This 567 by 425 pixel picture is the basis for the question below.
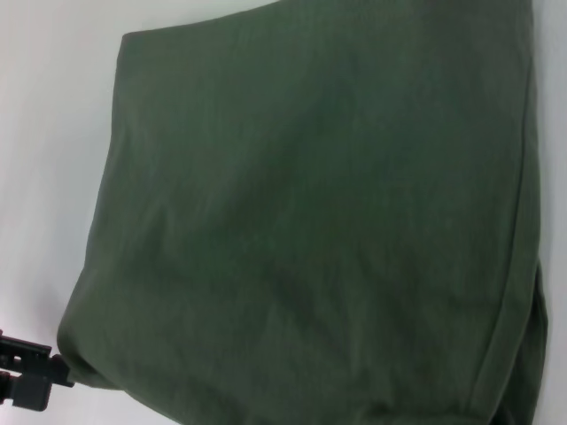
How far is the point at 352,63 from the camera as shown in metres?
0.282

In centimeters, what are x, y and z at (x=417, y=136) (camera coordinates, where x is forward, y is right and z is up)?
(25.6, 6.1, 3.7)

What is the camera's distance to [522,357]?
228mm

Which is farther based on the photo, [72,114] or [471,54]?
[72,114]

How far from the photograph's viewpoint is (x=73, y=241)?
1.342 feet

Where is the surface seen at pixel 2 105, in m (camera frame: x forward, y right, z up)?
(0.505, -0.268, 0.101)

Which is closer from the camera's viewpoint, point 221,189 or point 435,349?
point 435,349

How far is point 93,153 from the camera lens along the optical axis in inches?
16.12

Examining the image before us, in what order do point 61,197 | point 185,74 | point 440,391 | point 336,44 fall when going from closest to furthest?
point 440,391, point 336,44, point 185,74, point 61,197

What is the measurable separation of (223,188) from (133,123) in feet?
0.340

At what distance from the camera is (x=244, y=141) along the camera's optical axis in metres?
0.309

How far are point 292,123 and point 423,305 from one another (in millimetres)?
119

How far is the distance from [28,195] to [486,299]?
37.9cm

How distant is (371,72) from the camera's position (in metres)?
0.276

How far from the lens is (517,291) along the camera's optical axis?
9.01 inches

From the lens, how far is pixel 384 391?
247mm

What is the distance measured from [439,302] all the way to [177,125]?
0.199 m

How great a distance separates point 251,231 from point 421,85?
0.389 ft

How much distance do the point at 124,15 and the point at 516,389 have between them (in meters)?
0.365

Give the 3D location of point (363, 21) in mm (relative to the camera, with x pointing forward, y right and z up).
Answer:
(282, 39, 100)

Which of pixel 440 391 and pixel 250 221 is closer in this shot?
pixel 440 391

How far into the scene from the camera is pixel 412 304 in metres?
0.247

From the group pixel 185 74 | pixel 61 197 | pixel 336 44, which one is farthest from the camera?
pixel 61 197
